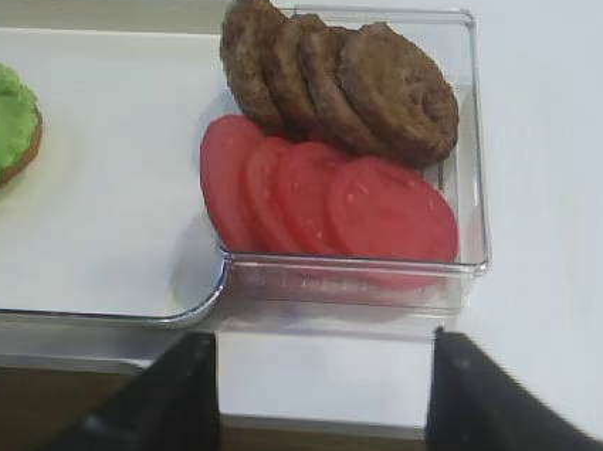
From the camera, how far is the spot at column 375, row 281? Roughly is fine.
About 35cm

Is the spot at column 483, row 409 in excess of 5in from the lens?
Nope

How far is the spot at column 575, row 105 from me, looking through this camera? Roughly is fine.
About 45cm

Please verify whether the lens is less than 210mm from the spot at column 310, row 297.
Nope

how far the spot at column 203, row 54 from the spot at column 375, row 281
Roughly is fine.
About 23cm

